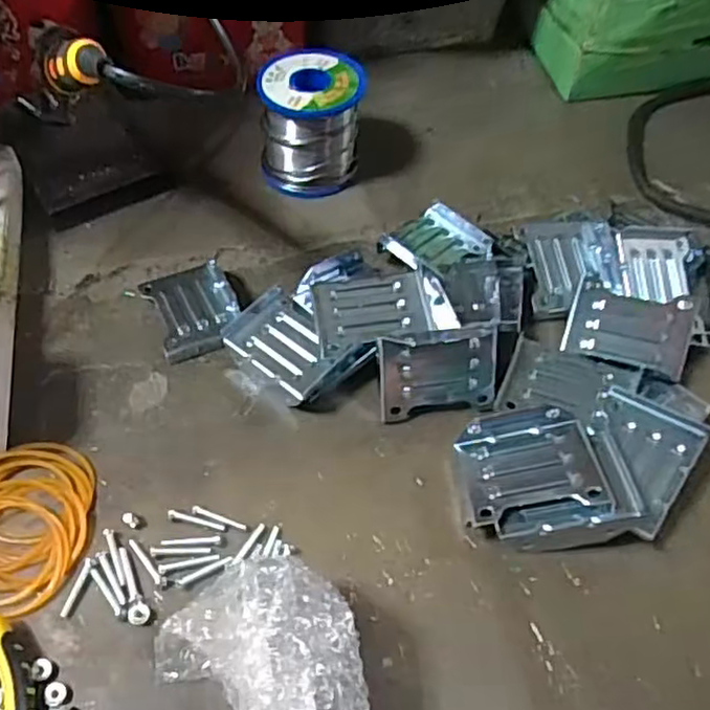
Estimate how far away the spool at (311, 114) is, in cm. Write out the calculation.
Edge pixels: (311, 48), (311, 198)
True size ≈ 9.8 cm
Size in pixels = 198 − 48 = 150 px
Focal length ≈ 690 px
Depth = focal length × true size ÷ size in pixels = 690 × 9.8 ÷ 150 = 45.1 cm
